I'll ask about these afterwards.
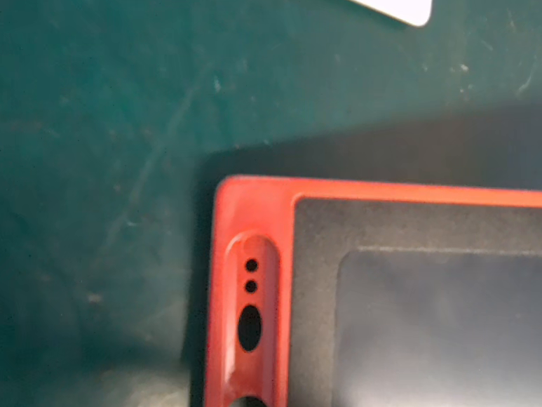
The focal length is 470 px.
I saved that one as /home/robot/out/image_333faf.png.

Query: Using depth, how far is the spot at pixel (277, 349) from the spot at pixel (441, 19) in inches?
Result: 3.5 inches.
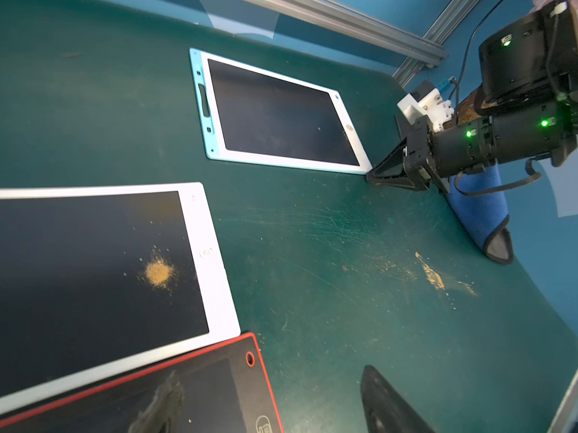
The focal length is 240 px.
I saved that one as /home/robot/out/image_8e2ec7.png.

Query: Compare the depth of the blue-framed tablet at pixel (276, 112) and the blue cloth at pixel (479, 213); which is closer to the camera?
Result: The blue-framed tablet.
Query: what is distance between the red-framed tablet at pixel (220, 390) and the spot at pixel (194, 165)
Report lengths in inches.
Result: 8.2 inches.
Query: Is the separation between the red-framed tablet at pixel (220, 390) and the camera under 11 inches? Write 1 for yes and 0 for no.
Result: 1
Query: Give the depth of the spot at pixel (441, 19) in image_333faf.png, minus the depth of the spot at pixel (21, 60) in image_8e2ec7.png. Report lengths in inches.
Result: -4.1 inches.
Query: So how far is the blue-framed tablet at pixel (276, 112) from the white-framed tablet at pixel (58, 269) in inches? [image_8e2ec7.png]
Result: 12.5 inches.
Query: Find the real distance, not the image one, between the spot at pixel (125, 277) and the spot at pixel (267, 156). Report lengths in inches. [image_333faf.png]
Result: 1.4 inches.
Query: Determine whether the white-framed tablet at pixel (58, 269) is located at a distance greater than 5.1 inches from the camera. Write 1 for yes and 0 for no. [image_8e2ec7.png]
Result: 1
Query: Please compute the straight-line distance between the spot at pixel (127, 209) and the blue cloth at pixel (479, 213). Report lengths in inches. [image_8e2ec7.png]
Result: 21.4 inches.
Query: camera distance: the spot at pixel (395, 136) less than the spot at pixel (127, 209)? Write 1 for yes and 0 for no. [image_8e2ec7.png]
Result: 0
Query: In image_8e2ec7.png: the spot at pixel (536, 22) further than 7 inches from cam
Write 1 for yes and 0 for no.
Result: 1
